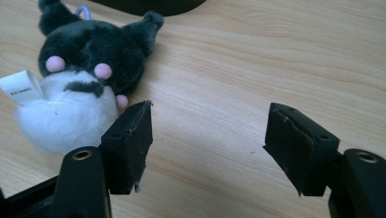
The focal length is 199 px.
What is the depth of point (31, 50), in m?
0.181
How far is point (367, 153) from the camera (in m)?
0.066
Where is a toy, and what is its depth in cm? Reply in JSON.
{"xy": [79, 86], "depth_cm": 11.3}
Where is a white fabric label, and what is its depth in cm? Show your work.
Pixel: (20, 88)
Edges: (15, 73), (26, 103)
Size in the image = √((26 - 15)² + (103 - 73)²) = 32 px
Real size ≈ 1.6 cm
Depth = focal length × real size / size in the image = 199 × 1.6 / 32 = 10.0 cm
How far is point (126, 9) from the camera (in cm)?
20.6
